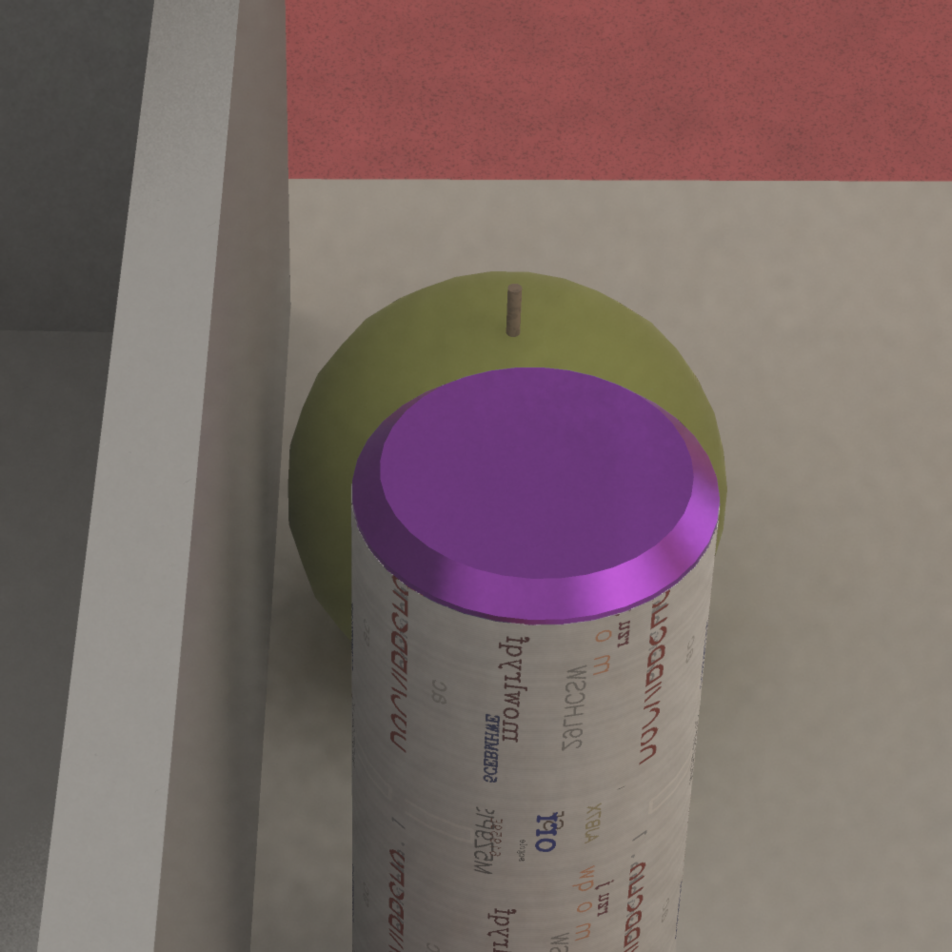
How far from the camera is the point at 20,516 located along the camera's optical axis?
658 mm

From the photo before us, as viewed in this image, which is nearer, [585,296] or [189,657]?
[189,657]

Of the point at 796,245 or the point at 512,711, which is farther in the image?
the point at 796,245

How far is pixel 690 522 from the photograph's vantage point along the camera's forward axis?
1.547 feet

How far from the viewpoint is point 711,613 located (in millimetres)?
647

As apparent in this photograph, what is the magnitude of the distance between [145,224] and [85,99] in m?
0.207

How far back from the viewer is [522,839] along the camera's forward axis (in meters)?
0.491

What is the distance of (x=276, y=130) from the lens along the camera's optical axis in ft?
2.070

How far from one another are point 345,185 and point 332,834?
0.192 meters

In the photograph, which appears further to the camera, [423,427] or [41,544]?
[41,544]

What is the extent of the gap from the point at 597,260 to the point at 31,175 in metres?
0.129

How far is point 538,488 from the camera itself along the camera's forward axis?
1.556ft

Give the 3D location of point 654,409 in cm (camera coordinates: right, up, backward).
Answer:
(2.6, 1.0, -48.8)

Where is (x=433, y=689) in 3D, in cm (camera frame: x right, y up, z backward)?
(-0.6, -3.0, -47.6)

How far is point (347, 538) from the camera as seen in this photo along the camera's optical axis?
0.590m

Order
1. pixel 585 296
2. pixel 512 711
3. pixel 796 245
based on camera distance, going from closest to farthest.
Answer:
pixel 512 711 → pixel 585 296 → pixel 796 245

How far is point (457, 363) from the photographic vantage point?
587 millimetres

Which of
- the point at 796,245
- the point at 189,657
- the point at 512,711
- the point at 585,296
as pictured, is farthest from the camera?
the point at 796,245

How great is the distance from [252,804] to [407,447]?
0.404 ft

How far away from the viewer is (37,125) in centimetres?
66.4

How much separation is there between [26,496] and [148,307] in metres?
0.223

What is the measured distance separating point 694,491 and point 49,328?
0.257 meters

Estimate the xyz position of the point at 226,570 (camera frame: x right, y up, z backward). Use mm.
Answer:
(-37, -14, -490)
